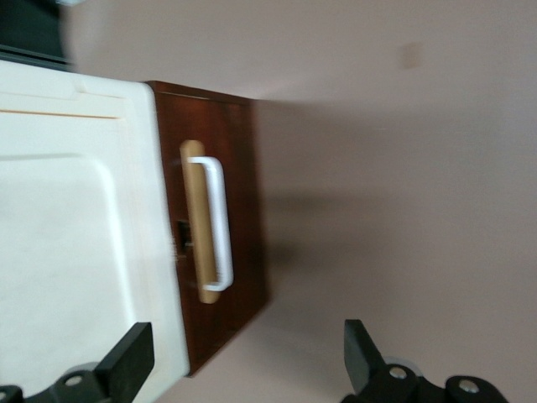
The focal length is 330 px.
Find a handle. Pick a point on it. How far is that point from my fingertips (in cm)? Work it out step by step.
Where the fingertips would meet: at (246, 310), depth ≈ 16.3 cm
Handle: at (211, 164), depth ≈ 37.5 cm
Ahead = object depth − fingertip depth = 37.5 − 16.3 = 21.2 cm
Right of the fingertips ≈ -5.6 cm
Down from the fingertips ≈ -10.1 cm
Total distance = √(ahead² + right² + down²) = √(21.2² + (-5.6)² + (-10.1)²) = 24.1 cm
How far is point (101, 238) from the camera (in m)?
0.29
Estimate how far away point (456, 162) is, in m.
0.39
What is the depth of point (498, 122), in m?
0.36
